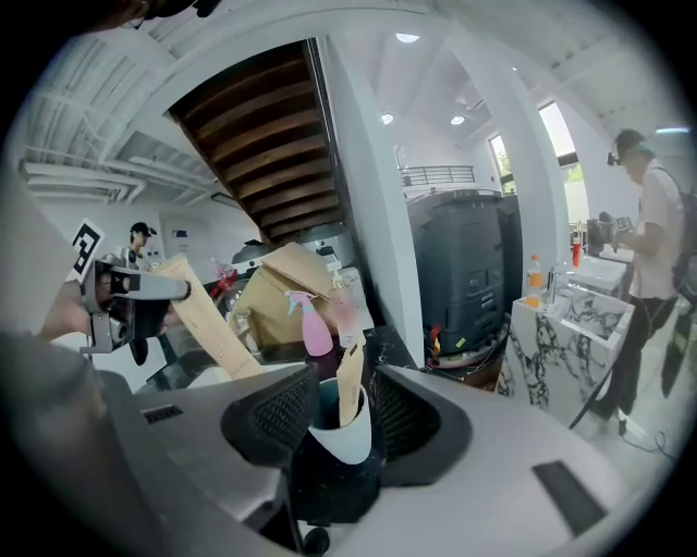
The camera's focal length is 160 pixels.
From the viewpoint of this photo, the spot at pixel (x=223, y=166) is 1.29 m away.
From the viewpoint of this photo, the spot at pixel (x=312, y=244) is 1.49 m away.
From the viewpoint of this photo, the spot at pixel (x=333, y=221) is 2.32 m away.
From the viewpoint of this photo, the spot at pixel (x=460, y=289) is 0.80 m away.
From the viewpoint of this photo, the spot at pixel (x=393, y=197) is 0.67 m away.
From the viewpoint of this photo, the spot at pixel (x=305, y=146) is 1.34 m away.
